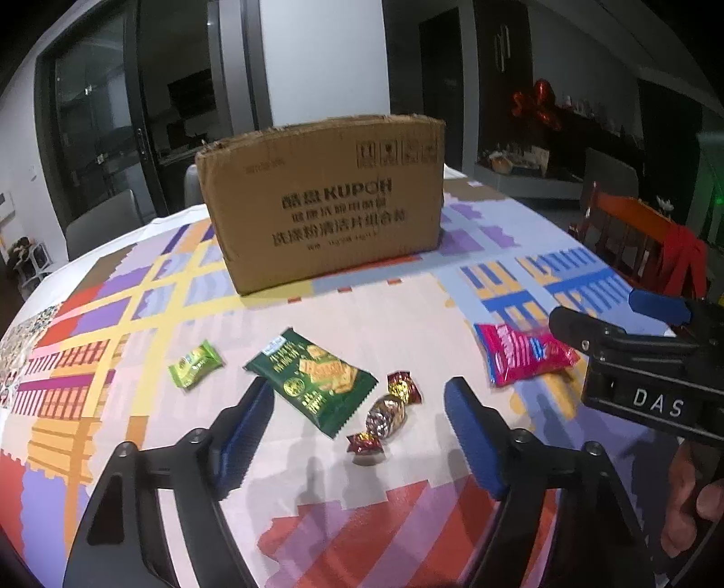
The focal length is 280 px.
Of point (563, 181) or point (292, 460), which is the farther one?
point (563, 181)

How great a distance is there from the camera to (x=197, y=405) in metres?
0.18

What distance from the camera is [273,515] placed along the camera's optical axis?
0.12 m

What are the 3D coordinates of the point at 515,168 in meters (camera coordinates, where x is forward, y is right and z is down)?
(1.863, 1.326, -1.178)

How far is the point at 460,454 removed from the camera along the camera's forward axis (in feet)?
0.47

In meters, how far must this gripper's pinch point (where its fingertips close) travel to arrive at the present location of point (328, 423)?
0.06

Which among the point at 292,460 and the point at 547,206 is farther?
the point at 547,206

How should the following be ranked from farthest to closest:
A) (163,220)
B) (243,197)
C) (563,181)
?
1. (563,181)
2. (163,220)
3. (243,197)

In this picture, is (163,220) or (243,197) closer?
(243,197)

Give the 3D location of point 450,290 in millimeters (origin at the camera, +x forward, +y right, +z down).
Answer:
(261, 89, -16)

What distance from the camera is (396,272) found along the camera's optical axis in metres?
0.29

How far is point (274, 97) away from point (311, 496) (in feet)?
4.81

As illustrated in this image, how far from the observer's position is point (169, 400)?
7.15 inches

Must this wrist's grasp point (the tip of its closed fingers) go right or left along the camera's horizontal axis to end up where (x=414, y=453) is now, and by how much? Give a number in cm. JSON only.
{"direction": "right", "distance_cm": 3.4}

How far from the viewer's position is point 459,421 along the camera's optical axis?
3.68 inches

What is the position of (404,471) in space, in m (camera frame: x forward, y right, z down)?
(0.141, 0.027, 0.095)

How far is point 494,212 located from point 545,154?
2.45m

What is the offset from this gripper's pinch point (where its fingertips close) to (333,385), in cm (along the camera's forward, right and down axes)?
(5.0, -1.6, 1.8)

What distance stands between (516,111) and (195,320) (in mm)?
2835

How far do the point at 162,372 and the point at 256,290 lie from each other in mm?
130

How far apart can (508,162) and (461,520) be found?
246.7cm

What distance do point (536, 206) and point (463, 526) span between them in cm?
294.1

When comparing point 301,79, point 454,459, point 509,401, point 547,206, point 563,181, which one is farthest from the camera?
point 547,206

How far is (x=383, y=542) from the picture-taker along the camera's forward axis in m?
0.11

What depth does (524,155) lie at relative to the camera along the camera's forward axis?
6.605 feet

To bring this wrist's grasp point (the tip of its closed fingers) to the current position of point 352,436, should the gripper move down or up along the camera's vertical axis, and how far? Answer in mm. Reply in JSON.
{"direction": "down", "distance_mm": 38}

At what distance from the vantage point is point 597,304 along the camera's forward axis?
0.23m
